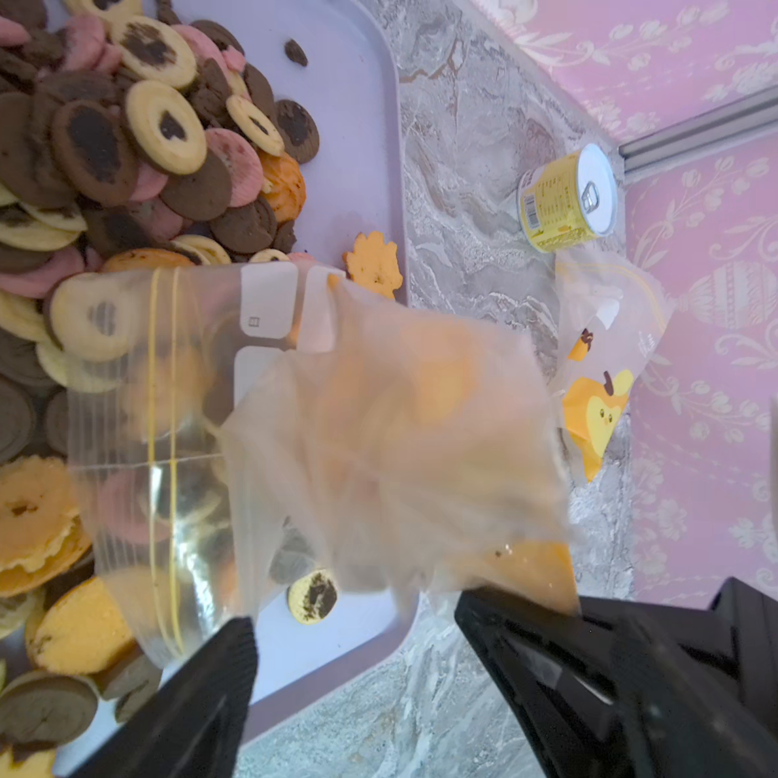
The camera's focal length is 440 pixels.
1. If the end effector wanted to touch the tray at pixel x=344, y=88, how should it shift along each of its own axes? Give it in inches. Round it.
You'd move 2 in left, 5 in up and 10 in forward.
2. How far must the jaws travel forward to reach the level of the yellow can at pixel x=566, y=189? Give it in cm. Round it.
Something like 34 cm.
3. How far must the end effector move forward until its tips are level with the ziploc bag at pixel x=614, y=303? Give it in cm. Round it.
Still 34 cm.
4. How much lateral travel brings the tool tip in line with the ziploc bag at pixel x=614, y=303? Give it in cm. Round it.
Should be 17 cm right.
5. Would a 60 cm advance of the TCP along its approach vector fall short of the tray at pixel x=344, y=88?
no
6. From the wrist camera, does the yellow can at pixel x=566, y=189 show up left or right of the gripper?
Right, judging by the image.
